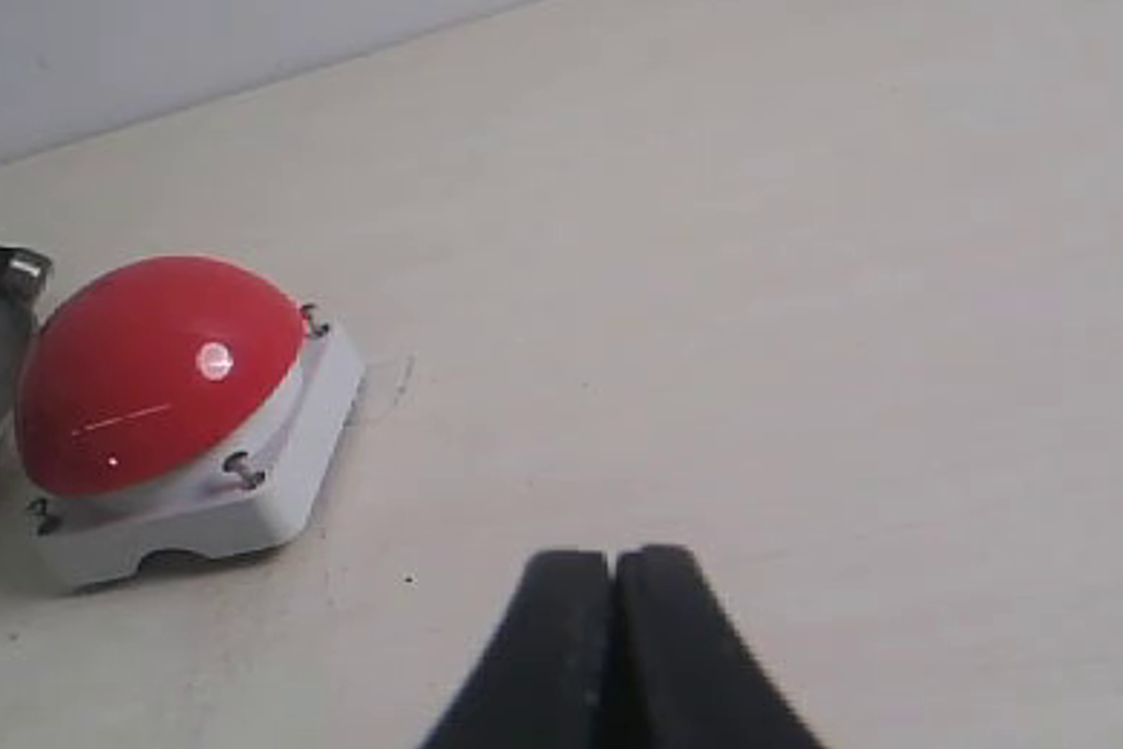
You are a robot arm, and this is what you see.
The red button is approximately 8.7 centimeters in width.
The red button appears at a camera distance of 42.2 centimeters.
